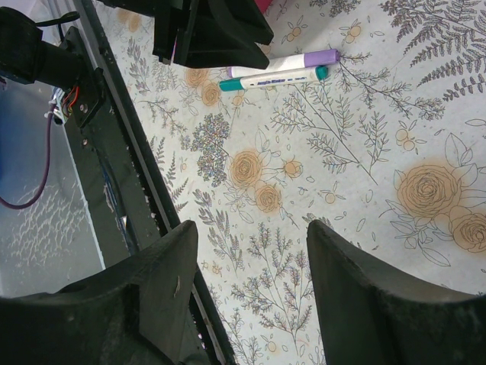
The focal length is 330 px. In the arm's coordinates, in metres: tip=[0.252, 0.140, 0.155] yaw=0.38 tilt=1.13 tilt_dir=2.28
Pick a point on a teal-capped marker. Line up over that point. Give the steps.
Teal-capped marker: pixel (310, 74)
Spot straight below the gripper: (357, 231)
Error right in the picture ≈ -0.033 m
Error up in the picture ≈ 0.144 m
Picture right, in the arm's axes = (cos(yaw), sin(yaw)) = (cos(0.38), sin(0.38)) = (0.929, 0.371)
Picture up, in the arm's axes = (-sin(yaw), cos(yaw)) = (-0.371, 0.929)
Move = error right · picture right + error up · picture up = -0.033 · (0.929, 0.371) + 0.144 · (-0.371, 0.929) = (-0.084, 0.122) m
Target = tip + move = (0.252, 0.140) + (-0.084, 0.122) = (0.168, 0.262) m
Distance to move = √((-0.084)² + 0.122²) = 0.148 m
Already lined up (within 0.02 m)? 0.148 ≥ 0.02, so no
